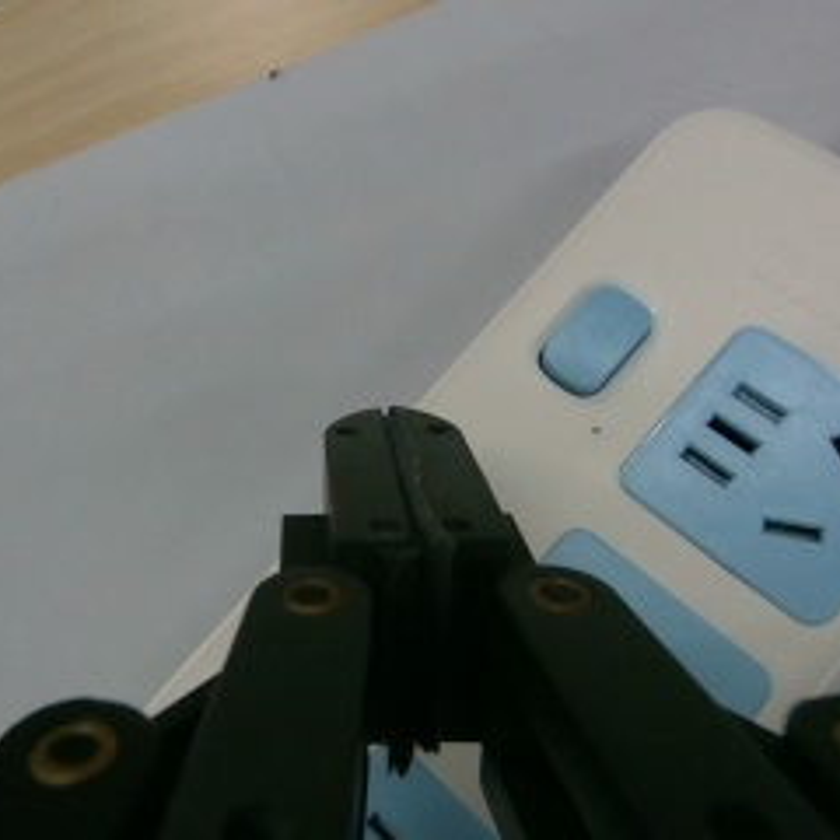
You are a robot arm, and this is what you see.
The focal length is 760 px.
Query: How long is the blue switch button at <600, 334> physically, in centimeters?
Result: 1.8 cm
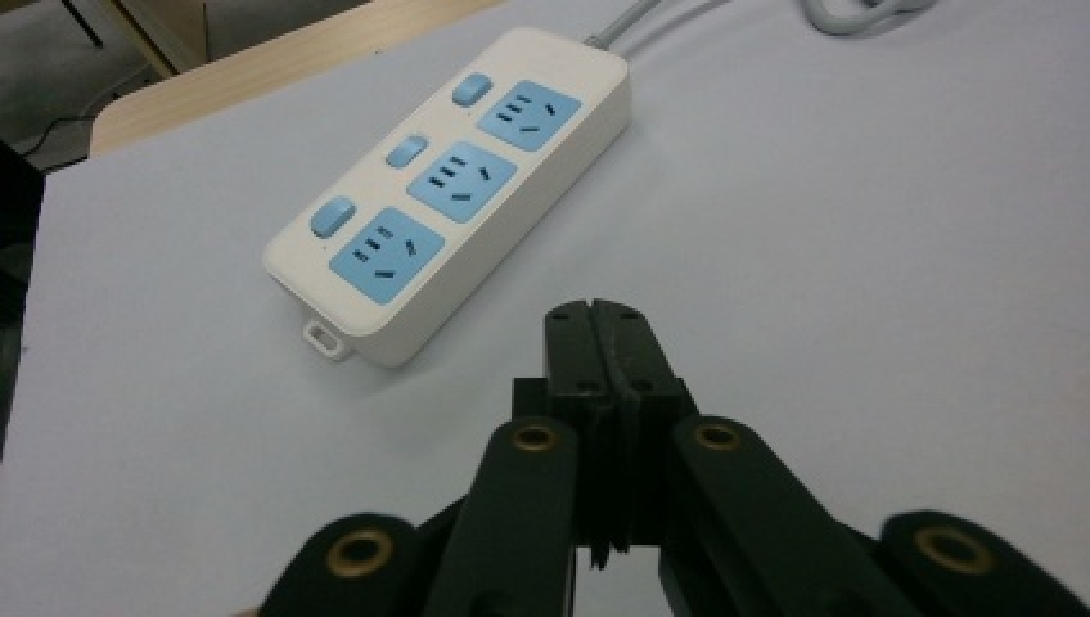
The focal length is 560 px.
Query: How long is the power strip physically, in centimeters?
Result: 17.5 cm
